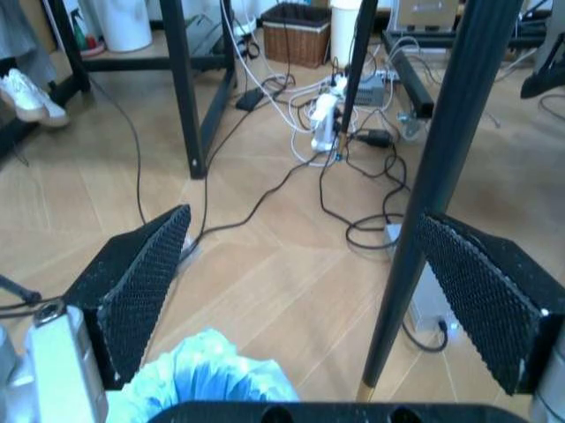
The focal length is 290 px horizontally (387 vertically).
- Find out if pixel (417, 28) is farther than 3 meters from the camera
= no
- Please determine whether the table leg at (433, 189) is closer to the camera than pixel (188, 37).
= yes
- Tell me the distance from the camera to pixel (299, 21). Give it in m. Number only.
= 1.79
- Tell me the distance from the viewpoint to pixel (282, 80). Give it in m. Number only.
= 1.69
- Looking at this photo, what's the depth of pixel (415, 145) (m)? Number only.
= 1.22
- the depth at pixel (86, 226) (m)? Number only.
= 0.96
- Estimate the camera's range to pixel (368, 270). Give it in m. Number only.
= 0.82
